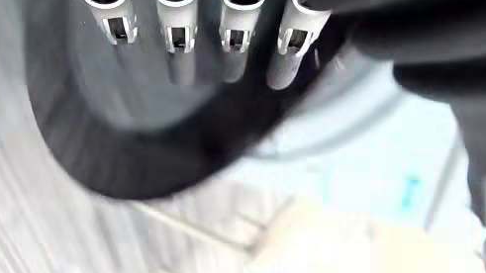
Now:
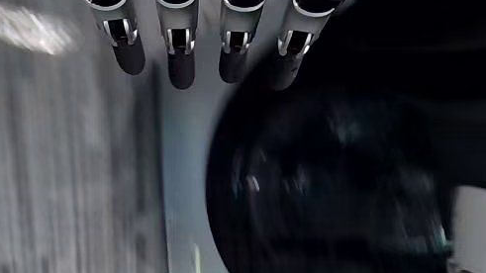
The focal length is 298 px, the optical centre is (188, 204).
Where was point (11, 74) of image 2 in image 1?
out of view
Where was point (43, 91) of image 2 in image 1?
out of view
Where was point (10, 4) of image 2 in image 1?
out of view
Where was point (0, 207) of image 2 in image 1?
out of view
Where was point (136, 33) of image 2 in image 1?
on the gripper
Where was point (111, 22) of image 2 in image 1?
on the gripper
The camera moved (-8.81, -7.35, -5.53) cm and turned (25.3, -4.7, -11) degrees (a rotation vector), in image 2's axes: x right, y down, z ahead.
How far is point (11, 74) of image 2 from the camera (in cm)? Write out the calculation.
Match in image 1: out of view, so can't triangulate
Depth ≈ 59.2 cm
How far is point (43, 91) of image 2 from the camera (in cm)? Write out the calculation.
Match in image 1: out of view, so can't triangulate
Depth ≈ 63.3 cm
